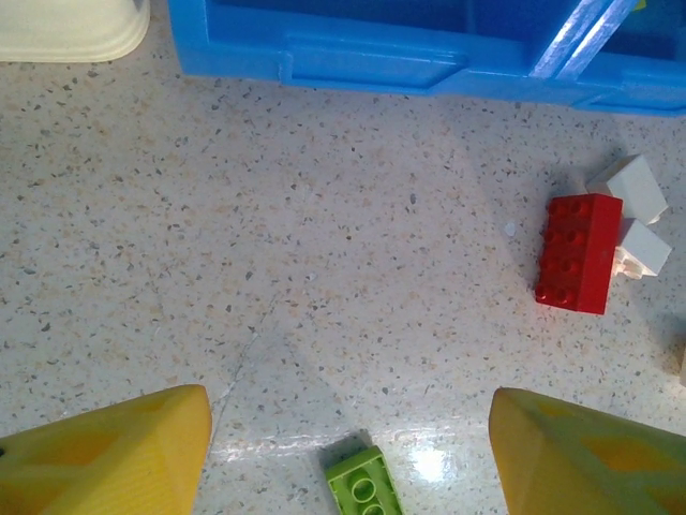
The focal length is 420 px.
Prompt: If a person looks straight into the lens, is the green lego located at x=360, y=483 on their left side relative to the red lego located at x=575, y=263?
a. yes
b. no
Response: b

Prompt: Would turning the camera left swing it away from or toward the red lego located at x=575, y=263?
a. away from
b. toward
Response: a

